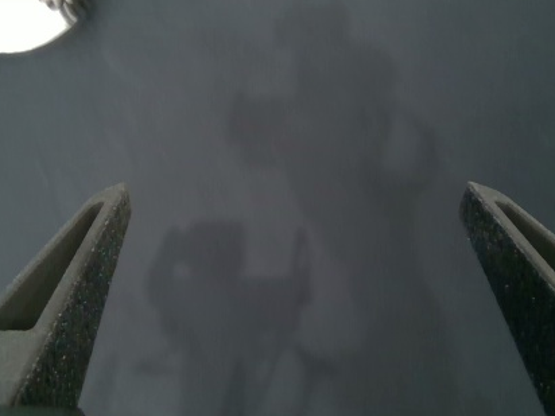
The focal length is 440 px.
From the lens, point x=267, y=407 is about 35.9 cm away.
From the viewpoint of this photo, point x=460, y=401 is 38.5 cm away.
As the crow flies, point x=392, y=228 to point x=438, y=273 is 5.7 cm.
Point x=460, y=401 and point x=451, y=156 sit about 21.4 cm from each other.
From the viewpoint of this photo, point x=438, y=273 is 38.1 cm away.
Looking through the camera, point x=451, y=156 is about 38.1 cm away.
